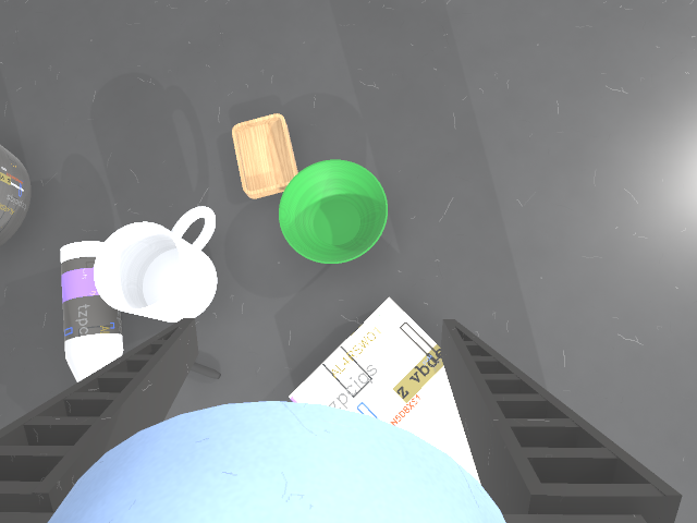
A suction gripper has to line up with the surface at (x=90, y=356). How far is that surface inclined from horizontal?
~29 degrees
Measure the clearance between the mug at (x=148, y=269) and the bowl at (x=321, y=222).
~6.0 centimetres
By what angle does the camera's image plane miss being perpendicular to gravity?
~14 degrees
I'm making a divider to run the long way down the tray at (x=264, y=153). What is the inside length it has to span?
~7.4 centimetres
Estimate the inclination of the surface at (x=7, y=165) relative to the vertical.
~4 degrees
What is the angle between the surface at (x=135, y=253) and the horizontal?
~90 degrees
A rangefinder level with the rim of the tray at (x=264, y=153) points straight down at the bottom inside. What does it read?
~0.8 centimetres
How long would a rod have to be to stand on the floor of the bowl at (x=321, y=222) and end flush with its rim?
~3.5 centimetres
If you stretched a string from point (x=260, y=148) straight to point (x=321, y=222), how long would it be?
~10.4 centimetres
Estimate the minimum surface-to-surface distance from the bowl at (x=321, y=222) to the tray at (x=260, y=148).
~2.0 centimetres
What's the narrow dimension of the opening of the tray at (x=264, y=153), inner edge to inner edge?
~4.9 centimetres
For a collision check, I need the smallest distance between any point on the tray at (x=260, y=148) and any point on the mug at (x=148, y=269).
~4.2 centimetres
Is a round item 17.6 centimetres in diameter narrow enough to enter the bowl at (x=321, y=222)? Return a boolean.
false
